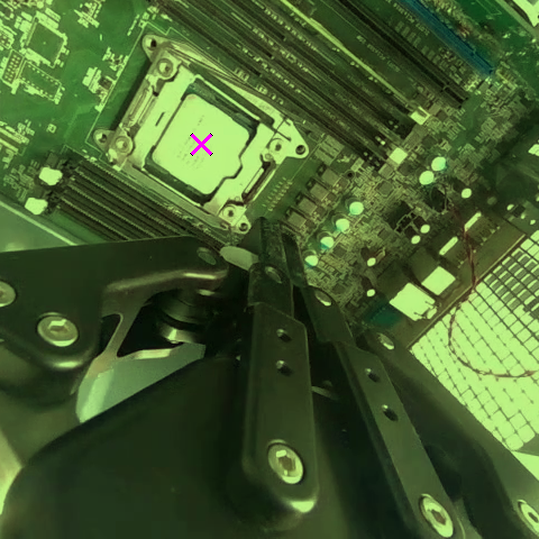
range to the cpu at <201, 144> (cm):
24.2
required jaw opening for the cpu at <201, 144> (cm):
4.4
